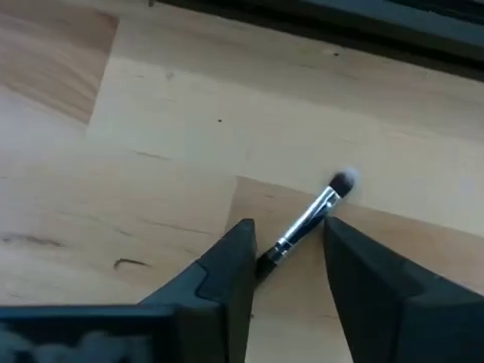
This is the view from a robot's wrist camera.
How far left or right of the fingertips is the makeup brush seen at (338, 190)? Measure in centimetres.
Right 1.3 centimetres

